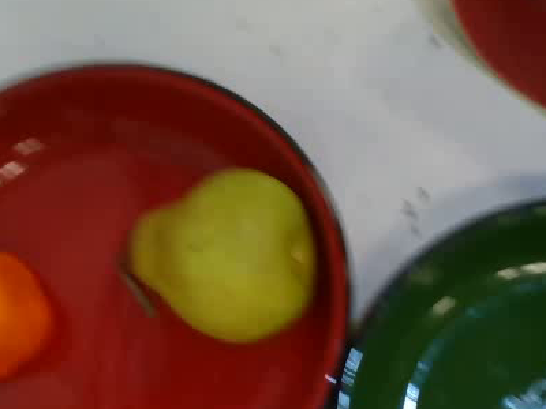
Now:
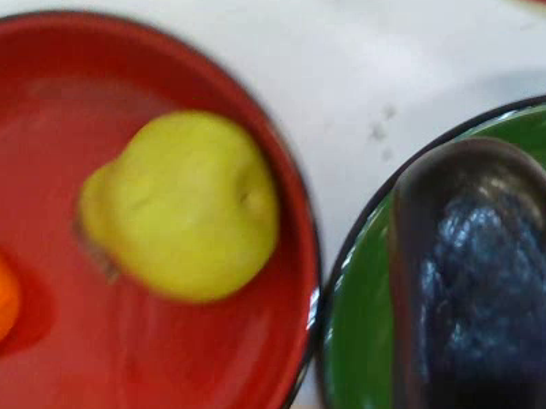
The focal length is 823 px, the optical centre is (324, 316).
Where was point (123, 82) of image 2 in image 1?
[181, 135]
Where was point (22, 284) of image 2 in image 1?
[54, 307]
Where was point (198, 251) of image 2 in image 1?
[243, 292]
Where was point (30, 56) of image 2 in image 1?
[99, 99]
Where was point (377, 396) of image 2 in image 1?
out of view
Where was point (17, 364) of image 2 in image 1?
[36, 384]
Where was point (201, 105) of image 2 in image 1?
[253, 164]
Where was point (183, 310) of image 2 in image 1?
[208, 350]
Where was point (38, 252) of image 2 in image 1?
[75, 280]
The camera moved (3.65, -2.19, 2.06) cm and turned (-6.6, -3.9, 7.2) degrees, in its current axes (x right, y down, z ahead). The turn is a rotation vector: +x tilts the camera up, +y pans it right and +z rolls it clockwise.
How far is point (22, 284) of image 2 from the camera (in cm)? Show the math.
In image 1: (54, 307)
Lens distortion: small
With the camera's turn undone = (54, 307) rotated by (6.6, 3.9, -7.2) degrees = (108, 243)
Parallax in x = 108 - 22 = 86 px
Pixels from centre = 108 - 324 = -216 px
Depth = (focal length * move right - pixels from centre * move ahead) / parallax = (823 * 3.65 - (-216) * 2.06) / 86 = (3003.95 - (-444.96)) / 86 = 3448.91 / 86 = 40.1 cm
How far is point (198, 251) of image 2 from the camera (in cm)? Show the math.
In image 1: (243, 292)
Lens distortion: small
With the camera's turn undone = (243, 292) rotated by (6.6, 3.9, -7.2) degrees = (290, 204)
Parallax in x = 290 - 198 = 92 px
Pixels from centre = 290 - 324 = -34 px
Depth = (focal length * move right - pixels from centre * move ahead) / parallax = (823 * 3.65 - (-34) * 2.06) / 92 = (3003.95 - (-70.04)) / 92 = 3073.99 / 92 = 33.4 cm
